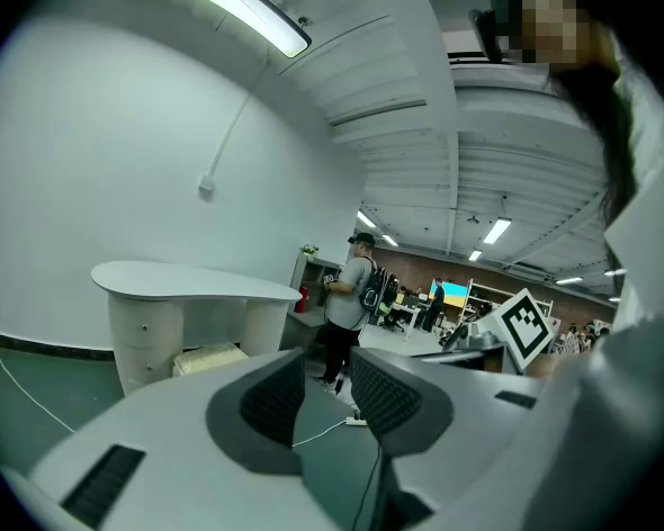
How much distance lies between the table @ (189, 281) and the stool @ (206, 360), point to point? (Unit: cm)
Answer:
Best guess: 38.8 cm.
What's the depth to the table @ (189, 281)? (Unit: cm)
Answer:
Close to 68.0 cm.
the depth at the point at (373, 296)? (Unit: cm)
Answer:
Close to 137.3 cm.
Say which is nearer to the lens: the stool @ (206, 360) or the point at (325, 136).
Answer:
The stool @ (206, 360) sits closer.
When you look at this photo, can you tell me which of the two, the point at (215, 273) or the point at (409, 237), is positioned farther away from the camera that took it?
Answer:
The point at (409, 237) lies farther out.
